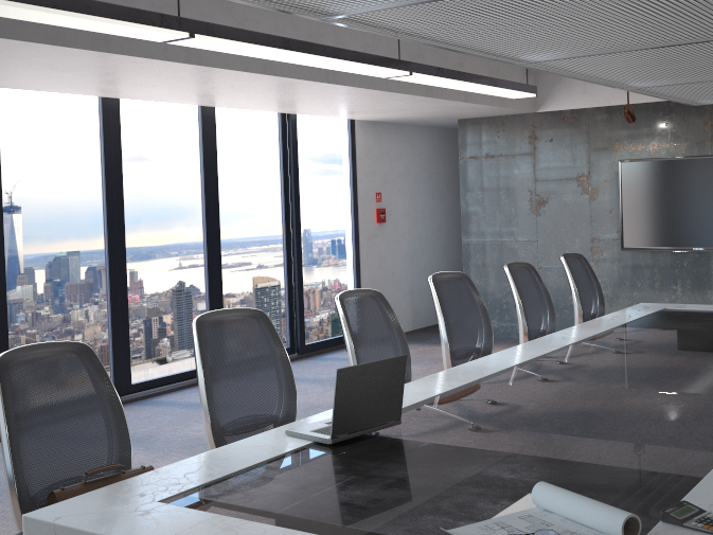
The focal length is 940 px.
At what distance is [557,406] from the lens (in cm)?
388

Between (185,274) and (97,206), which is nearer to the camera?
(97,206)

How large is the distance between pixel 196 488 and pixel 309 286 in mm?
7111

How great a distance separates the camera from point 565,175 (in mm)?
10143

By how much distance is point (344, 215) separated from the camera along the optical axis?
1058cm

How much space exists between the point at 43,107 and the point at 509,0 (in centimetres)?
515

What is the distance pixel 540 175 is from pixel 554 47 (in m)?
6.09

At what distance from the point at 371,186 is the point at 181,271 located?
3045mm

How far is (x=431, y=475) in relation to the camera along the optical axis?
3.01 m

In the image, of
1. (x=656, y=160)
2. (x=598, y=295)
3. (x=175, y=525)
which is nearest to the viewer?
(x=175, y=525)

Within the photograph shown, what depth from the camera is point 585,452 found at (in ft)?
10.4

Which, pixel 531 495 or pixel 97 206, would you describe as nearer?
pixel 531 495

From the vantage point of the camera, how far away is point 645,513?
256 cm

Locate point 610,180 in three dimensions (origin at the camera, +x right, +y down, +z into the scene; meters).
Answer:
(2.71, -0.92, 9.85)

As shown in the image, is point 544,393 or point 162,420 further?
point 162,420

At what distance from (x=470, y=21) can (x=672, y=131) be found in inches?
254

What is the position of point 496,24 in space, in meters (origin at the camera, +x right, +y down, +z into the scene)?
(0.56, -0.98, 3.72)

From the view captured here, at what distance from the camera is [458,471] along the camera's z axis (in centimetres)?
303

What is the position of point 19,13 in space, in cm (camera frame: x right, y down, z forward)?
(-139, -105, 389)

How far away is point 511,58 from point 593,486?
2516mm

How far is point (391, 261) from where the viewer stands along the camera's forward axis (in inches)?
445

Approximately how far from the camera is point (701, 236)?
9225 millimetres

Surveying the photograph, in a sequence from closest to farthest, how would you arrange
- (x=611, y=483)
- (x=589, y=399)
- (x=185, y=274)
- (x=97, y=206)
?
1. (x=611, y=483)
2. (x=589, y=399)
3. (x=97, y=206)
4. (x=185, y=274)
